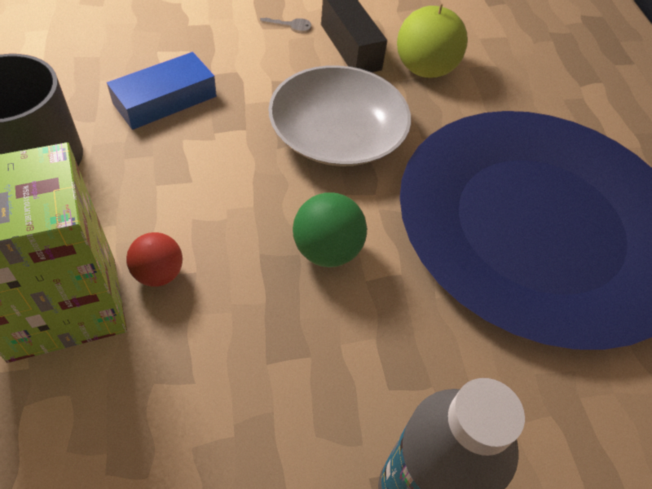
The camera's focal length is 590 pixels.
Of the ball at (329, 230) and the key at (293, 24), the camera is closer to the ball.
Of the block at (162, 90) and pixel (164, 253), the camera is closer to pixel (164, 253).
Of pixel (107, 269) and pixel (328, 12), the camera is closer to pixel (107, 269).
Of pixel (449, 267) and pixel (421, 420), the camera is closer to pixel (421, 420).
The z-distance from the camera to pixel (174, 381) is 15.7 inches.
The vector from the ball at (329, 230) to the key at (293, 24) has a length of 12.4 inches.
The photo places pixel (77, 279) at a depth of 13.9 inches.
